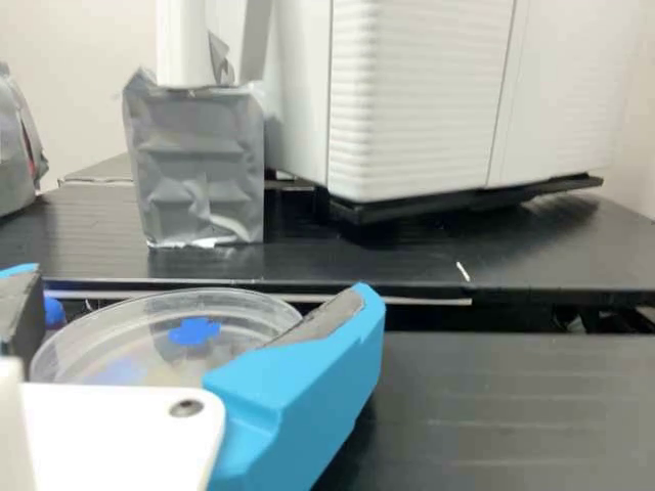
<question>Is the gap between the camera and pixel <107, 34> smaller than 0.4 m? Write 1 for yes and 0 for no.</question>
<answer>0</answer>
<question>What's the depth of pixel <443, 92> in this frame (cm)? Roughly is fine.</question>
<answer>Approx. 31 cm</answer>
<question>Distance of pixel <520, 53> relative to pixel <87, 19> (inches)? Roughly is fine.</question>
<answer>Approx. 25 in</answer>
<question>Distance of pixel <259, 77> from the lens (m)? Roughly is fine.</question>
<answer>Approx. 0.40 m</answer>
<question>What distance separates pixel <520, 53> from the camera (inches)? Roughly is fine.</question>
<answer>Approx. 13 in</answer>
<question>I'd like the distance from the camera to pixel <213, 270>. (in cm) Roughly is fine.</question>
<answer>Approx. 30 cm</answer>
